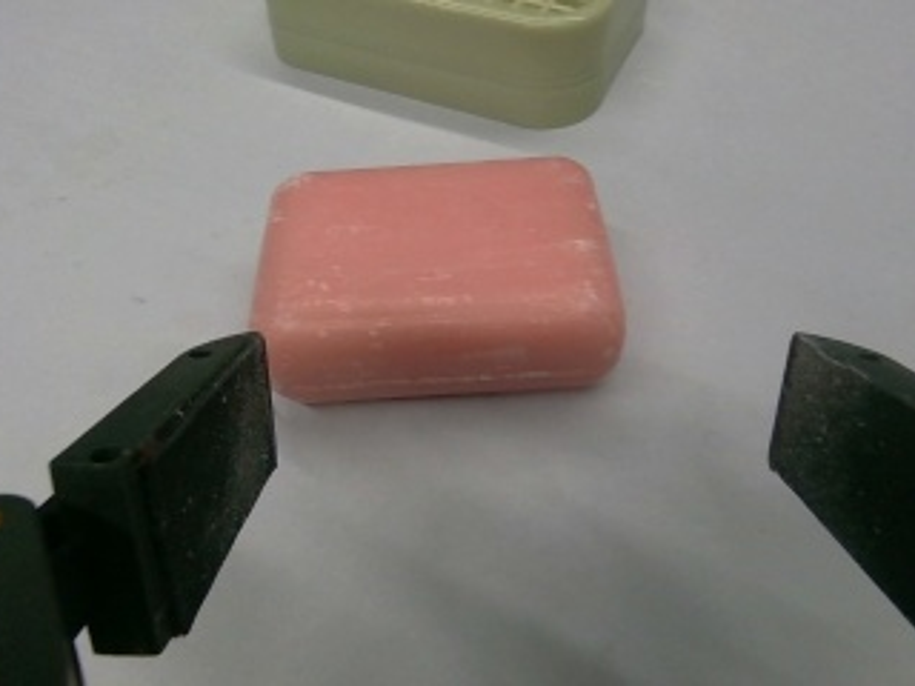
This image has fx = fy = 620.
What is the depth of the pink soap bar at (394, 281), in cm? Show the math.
Physical span ≈ 7.4 cm
Endpoints: (256, 290), (613, 269)
Apparent span = √((613 - 256)² + (290 - 269)²) = 358 px
Distance from the camera = focal length · physical span / apparent span = 620 · 7.4 / 358 = 12.8 cm
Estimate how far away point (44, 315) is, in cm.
16.3
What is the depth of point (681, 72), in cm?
21.2
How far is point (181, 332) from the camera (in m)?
0.16
